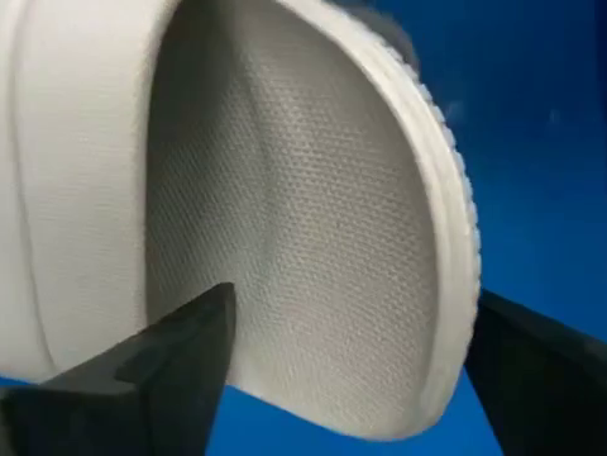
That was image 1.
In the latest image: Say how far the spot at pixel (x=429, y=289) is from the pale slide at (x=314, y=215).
My estimate is 3 cm.
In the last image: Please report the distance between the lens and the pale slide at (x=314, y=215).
Roughly 9 cm.
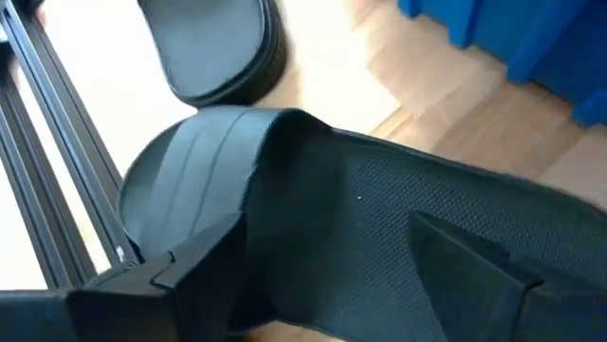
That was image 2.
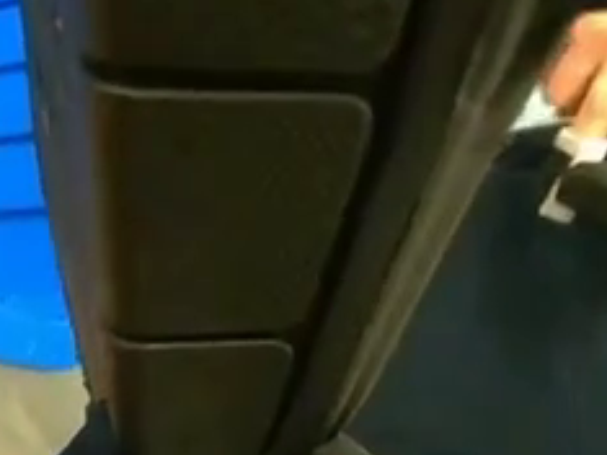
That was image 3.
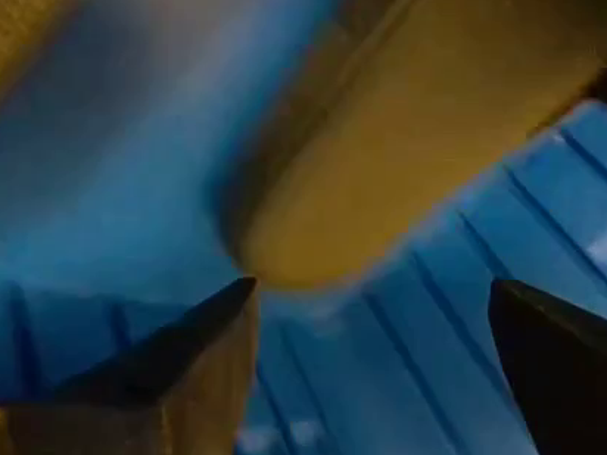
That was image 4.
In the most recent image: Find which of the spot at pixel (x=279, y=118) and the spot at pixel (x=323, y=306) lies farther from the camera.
The spot at pixel (x=323, y=306) is the more distant one.
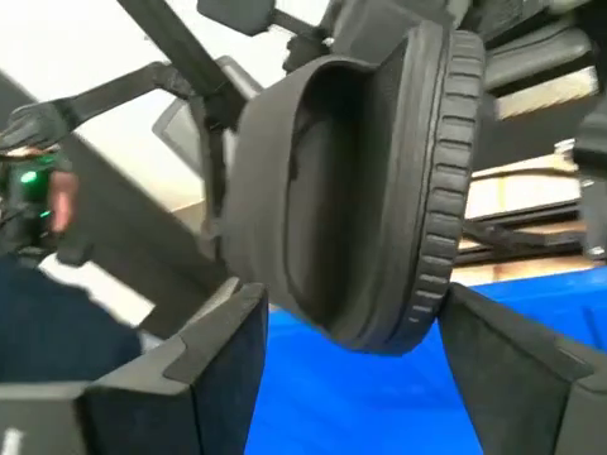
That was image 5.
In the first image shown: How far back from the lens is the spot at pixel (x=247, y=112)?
Estimated at 10 cm.
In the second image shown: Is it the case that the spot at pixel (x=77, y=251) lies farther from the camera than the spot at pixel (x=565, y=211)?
Yes.
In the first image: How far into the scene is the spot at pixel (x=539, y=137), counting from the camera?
Looks like 21 cm.
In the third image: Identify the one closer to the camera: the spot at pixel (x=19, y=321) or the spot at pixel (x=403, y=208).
The spot at pixel (x=403, y=208) is closer to the camera.
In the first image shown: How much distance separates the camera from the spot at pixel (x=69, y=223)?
Maybe 10 cm.
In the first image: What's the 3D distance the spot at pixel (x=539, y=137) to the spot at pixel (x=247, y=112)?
Approximately 17 cm.
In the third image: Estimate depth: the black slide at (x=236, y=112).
Close to 6 cm.
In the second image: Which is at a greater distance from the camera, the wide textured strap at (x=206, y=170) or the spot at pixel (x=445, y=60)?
The spot at pixel (x=445, y=60) is the more distant one.
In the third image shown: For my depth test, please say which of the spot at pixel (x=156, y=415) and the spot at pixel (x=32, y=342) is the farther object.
The spot at pixel (x=32, y=342) is the more distant one.
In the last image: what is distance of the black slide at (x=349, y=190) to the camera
Roughly 12 cm.
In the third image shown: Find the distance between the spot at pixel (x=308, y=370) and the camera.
Roughly 8 cm from the viewpoint.
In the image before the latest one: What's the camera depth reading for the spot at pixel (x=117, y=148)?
The depth is 13 cm.
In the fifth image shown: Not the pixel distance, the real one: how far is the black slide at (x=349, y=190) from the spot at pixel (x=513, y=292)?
Just about 21 cm.
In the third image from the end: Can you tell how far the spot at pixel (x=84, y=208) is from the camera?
Around 6 cm.
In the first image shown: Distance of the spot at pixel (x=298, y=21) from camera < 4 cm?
No.
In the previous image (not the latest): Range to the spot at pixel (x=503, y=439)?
Depth: 21 cm.
